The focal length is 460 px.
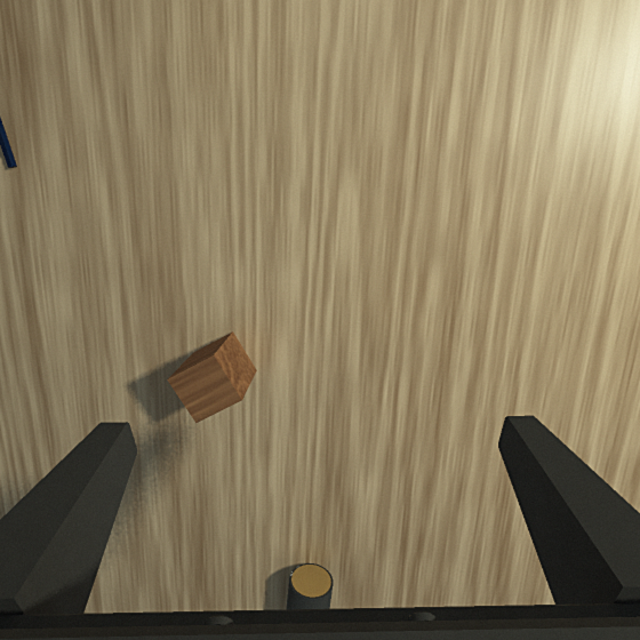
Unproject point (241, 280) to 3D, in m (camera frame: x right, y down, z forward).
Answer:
(-0.052, -0.026, 0.302)

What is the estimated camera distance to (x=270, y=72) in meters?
0.269

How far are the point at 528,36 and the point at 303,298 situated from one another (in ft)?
0.653

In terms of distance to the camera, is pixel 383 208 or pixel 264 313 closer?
pixel 383 208

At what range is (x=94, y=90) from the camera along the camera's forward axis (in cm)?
27.6

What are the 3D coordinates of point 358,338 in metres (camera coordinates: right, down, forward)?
(0.026, 0.013, 0.308)

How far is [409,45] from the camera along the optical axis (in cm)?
26.1

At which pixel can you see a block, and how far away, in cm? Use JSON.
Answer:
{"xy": [214, 377], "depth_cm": 26.9}

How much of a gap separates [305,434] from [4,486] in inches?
9.45

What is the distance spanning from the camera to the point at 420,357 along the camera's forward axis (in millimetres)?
310

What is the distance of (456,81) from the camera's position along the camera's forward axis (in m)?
0.265

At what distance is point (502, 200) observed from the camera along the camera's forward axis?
0.920ft

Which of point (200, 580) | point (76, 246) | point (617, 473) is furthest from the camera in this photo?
point (200, 580)

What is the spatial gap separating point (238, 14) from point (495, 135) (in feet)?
0.539

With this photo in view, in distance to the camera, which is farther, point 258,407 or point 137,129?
point 258,407

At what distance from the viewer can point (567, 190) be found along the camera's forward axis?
10.91 inches

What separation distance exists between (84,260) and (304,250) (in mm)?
147

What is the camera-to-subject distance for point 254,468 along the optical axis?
0.339 m

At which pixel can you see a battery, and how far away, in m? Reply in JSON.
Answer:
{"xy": [310, 588], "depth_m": 0.335}
